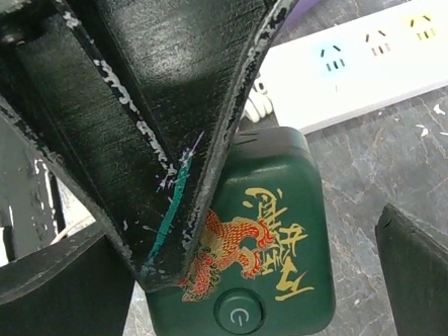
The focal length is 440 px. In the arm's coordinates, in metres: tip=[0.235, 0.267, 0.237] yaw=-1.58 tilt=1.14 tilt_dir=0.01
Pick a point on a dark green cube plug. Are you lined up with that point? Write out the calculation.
Dark green cube plug: pixel (252, 294)
Going straight down, the gripper lands at: (259, 212)
Error right in the image ≈ -0.002 m
Error up in the image ≈ -0.026 m
Image right, in the arm's axes = (cos(yaw), sin(yaw)) = (cos(-1.58), sin(-1.58)) = (-0.009, -1.000)
Image up, in the arm's axes = (-sin(yaw), cos(yaw)) = (1.000, -0.009)
Move = error right * image right + error up * image up = -0.002 * (-0.009, -1.000) + (-0.026) * (1.000, -0.009) = (-0.026, 0.002) m
New position = tip + move = (0.235, 0.267) + (-0.026, 0.002) = (0.209, 0.269) m
Distance to move = sqrt((-0.026)^2 + 0.002^2) = 0.026 m
Lined up (within 0.02 m)? 0.026 >= 0.02, so no
